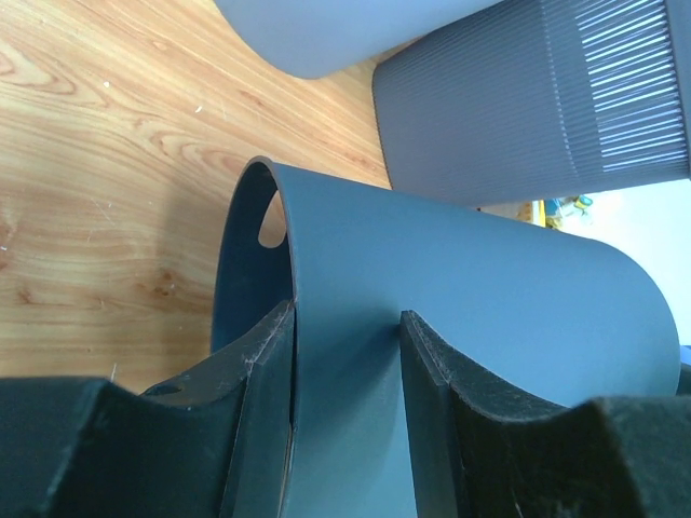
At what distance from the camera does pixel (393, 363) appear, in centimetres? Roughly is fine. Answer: 15 centimetres from the camera.
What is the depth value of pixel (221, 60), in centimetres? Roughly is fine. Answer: That's 34 centimetres.
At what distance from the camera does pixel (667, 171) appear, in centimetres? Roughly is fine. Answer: 36 centimetres from the camera.
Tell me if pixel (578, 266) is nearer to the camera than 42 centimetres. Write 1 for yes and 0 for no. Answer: 1
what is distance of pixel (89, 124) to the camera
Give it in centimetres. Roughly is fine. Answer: It's about 25 centimetres away.
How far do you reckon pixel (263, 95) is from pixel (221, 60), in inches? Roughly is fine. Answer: Straight line: 2 inches.
